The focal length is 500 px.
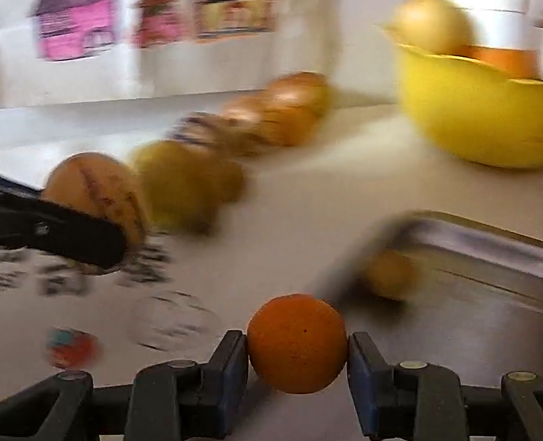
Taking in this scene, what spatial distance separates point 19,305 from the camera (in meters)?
0.248

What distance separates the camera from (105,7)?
1.237 ft

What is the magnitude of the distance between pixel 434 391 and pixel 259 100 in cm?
34.1

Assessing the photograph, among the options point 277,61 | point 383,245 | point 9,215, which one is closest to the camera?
point 9,215

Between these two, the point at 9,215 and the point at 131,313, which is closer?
the point at 9,215

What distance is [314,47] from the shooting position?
0.463 metres

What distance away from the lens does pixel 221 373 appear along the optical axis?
0.105m

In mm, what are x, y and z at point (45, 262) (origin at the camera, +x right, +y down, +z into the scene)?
(-137, 25, 281)

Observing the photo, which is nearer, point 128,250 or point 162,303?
point 128,250

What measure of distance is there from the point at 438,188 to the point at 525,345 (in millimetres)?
169

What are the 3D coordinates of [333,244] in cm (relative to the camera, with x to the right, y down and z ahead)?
(3.8, 1.5, 30.7)

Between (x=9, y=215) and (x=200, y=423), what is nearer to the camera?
(x=200, y=423)

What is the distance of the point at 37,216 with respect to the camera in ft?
0.515

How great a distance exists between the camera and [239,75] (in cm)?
44.9

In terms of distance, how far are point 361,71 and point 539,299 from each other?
320mm

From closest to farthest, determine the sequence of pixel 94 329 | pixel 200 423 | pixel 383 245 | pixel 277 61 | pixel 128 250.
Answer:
pixel 200 423
pixel 128 250
pixel 94 329
pixel 383 245
pixel 277 61

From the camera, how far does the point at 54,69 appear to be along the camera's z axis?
38.6 cm

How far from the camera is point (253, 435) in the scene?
0.191 m

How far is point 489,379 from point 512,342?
0.102ft

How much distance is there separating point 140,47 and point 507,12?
308 mm

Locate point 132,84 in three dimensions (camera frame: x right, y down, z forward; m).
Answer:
(-0.122, -0.118, 0.414)

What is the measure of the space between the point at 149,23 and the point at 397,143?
24.2 centimetres

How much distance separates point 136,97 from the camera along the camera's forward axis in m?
0.421
